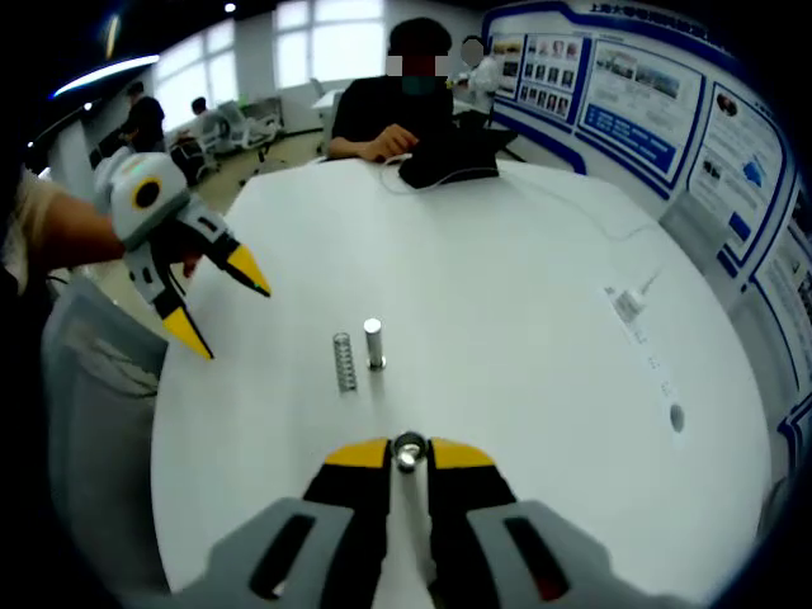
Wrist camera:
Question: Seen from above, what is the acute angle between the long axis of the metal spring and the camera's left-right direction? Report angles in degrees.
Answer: around 76 degrees

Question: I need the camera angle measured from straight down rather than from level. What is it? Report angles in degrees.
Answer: around 40 degrees

